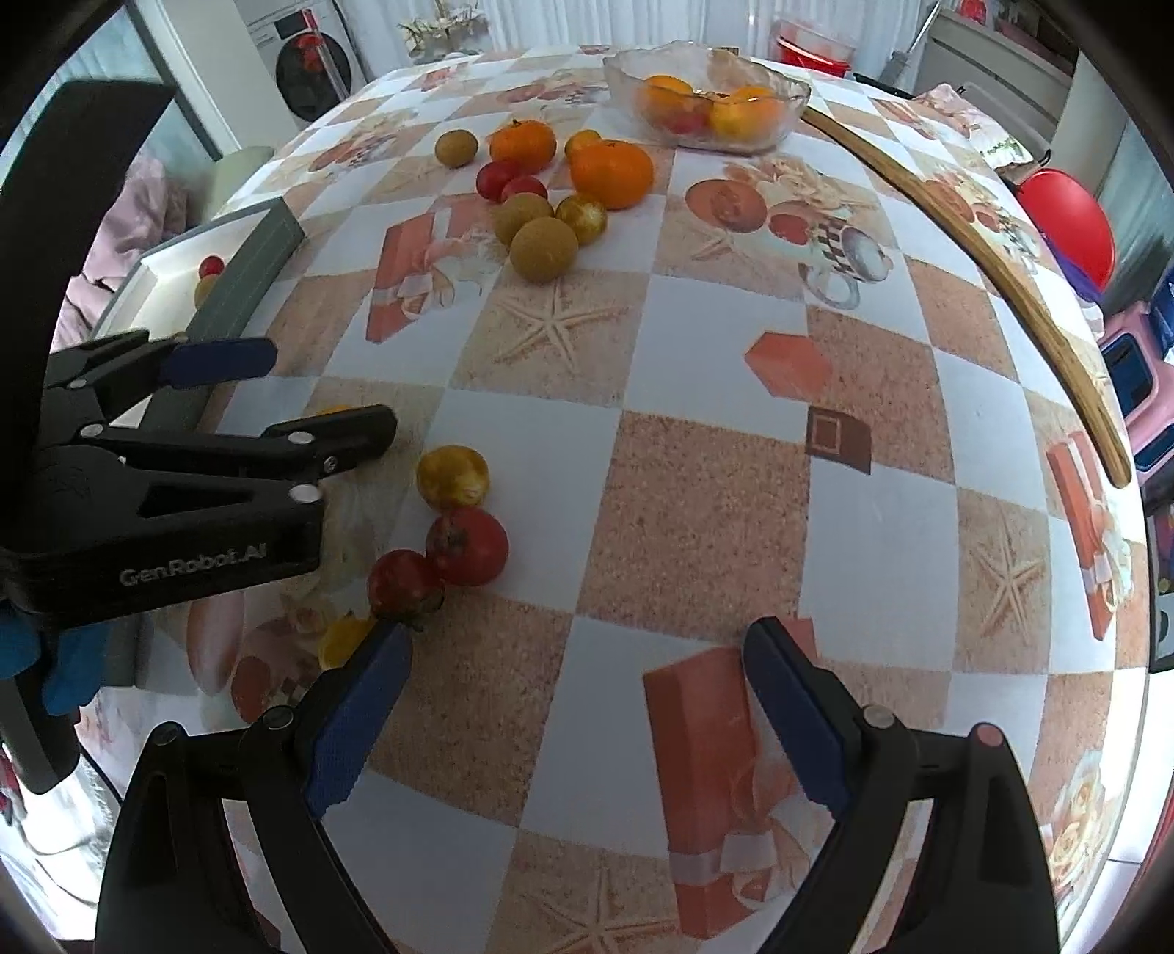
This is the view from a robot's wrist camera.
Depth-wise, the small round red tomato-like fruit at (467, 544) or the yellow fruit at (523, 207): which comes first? Looks like the small round red tomato-like fruit.
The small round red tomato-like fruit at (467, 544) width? 22 millimetres or so.
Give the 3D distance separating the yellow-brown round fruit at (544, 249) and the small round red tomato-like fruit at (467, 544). My estimate is 113 millimetres.
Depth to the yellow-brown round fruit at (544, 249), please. Around 151 millimetres.
